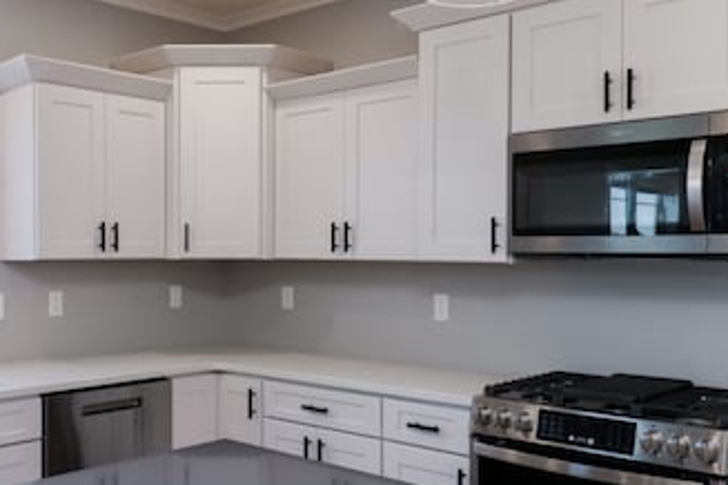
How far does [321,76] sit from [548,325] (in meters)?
1.40

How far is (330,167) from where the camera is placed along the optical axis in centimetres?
373

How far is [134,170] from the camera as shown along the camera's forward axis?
3693mm

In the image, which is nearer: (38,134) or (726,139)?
(726,139)

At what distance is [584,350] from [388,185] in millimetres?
998

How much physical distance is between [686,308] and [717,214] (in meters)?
0.55

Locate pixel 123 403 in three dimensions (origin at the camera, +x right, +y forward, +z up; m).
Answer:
(-0.96, 3.23, -0.64)

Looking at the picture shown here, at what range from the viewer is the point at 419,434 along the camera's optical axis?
3.11 m

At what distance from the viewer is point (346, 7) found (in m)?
4.11

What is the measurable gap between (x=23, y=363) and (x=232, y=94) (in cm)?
153

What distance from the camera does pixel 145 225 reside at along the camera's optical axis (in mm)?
3736

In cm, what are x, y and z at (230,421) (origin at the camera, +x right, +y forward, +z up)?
(-58, 361, -78)

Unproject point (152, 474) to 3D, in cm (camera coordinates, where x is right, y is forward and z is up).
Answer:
(-42, 162, -46)

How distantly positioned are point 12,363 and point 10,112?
3.58 feet

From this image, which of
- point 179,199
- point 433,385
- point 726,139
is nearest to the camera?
point 726,139

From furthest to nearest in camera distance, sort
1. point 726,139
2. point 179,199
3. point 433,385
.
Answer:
1. point 179,199
2. point 433,385
3. point 726,139

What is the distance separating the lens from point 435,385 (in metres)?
3.22

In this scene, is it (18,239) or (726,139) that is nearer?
(726,139)

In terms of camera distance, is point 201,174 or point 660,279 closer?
point 660,279

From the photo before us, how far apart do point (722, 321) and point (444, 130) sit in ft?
3.83

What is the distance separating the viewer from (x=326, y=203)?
148 inches

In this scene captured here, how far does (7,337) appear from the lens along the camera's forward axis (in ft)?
11.5

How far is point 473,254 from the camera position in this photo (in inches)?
128
